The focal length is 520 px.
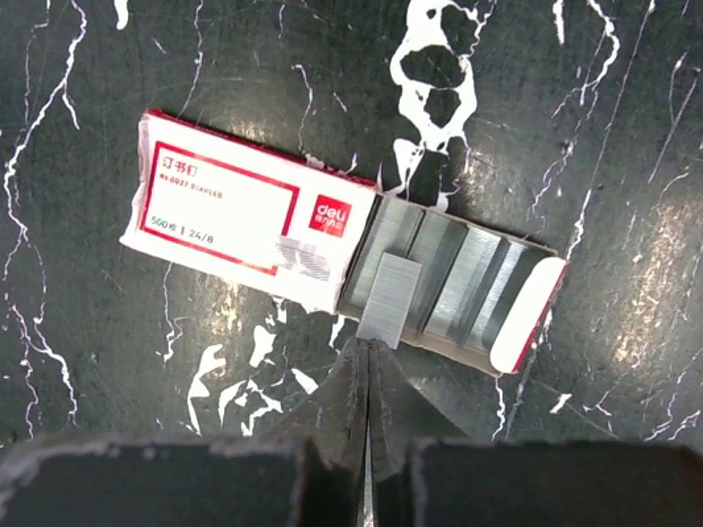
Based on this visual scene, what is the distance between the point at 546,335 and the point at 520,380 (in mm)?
17

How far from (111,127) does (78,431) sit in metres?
0.107

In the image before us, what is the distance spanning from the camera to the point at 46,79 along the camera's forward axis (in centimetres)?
15.8

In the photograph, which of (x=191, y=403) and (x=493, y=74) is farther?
(x=191, y=403)

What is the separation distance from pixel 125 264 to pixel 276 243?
54 millimetres

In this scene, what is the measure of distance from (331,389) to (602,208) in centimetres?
9.9

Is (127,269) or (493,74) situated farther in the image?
(127,269)

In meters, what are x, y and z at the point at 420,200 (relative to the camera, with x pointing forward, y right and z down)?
(0.154, 0.020, -0.019)

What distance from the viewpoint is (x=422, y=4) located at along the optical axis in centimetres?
14.2

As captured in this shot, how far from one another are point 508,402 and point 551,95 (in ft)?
0.313

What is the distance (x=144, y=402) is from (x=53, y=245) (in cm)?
6.0

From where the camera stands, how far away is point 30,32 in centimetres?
15.5

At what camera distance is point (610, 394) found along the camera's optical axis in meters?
0.161

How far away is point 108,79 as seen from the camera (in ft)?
0.510

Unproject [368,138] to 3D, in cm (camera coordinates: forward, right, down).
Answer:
(15.2, 0.5, -3.6)

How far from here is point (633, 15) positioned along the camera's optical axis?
5.39 inches

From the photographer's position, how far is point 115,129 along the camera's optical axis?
159 millimetres

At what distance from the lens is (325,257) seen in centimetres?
15.0

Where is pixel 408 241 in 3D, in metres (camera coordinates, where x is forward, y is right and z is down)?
(0.156, 0.017, -0.006)

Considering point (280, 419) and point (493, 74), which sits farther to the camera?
point (280, 419)

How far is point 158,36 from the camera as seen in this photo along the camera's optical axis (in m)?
0.151
